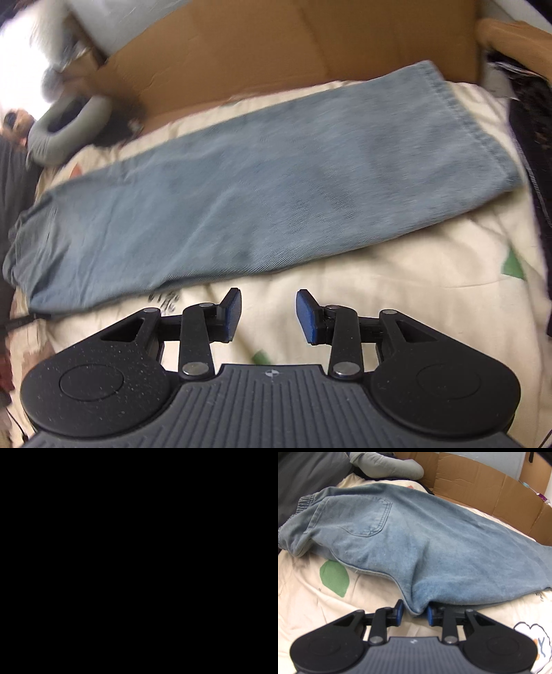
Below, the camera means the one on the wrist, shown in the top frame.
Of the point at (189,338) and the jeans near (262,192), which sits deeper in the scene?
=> the jeans near (262,192)
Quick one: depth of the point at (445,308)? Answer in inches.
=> 5.6 inches
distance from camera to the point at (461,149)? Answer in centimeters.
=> 18.0 centimeters
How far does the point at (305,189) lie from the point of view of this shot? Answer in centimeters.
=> 24.1 centimeters
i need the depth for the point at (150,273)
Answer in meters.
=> 0.255 meters
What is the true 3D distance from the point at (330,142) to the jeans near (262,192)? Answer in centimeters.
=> 9.4 centimeters
